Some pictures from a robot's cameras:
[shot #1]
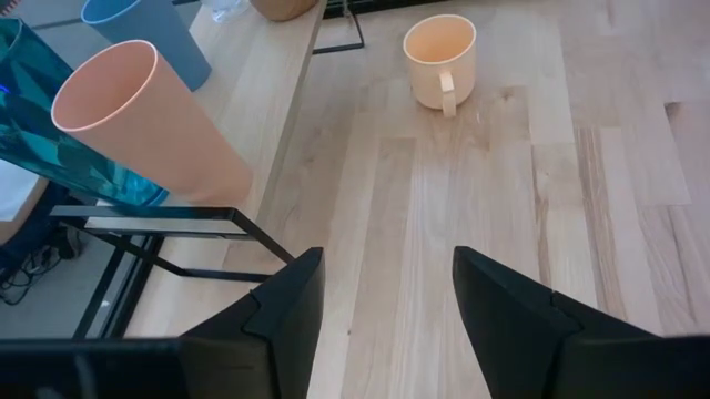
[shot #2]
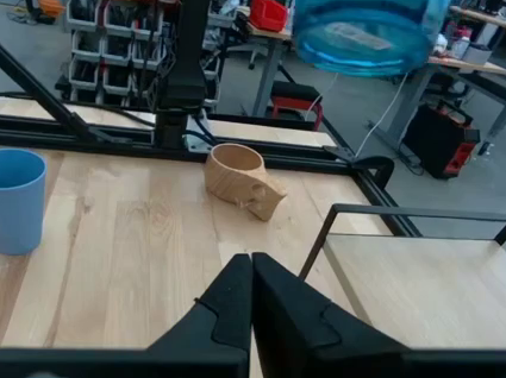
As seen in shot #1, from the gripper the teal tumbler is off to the left.
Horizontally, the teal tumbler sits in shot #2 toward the right.
